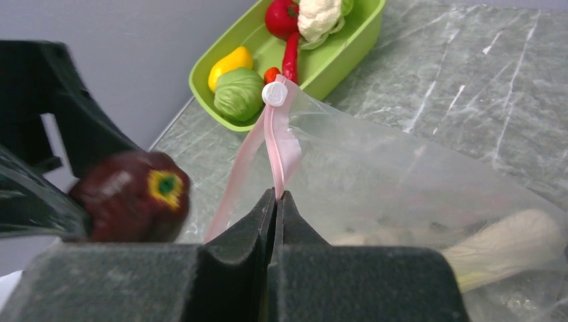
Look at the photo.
shallower of the point at <352, 15> and the point at <494, 131>: The point at <494, 131>
farthest of the point at <455, 243> and the point at <467, 98>: The point at <467, 98>
further back: the point at <514, 283> or the point at <480, 153>: The point at <480, 153>
3D distance between the point at <480, 153> and the point at <352, 15>: 35.2 cm
dist the point at <467, 98> to the point at <343, 188>: 21.9 cm
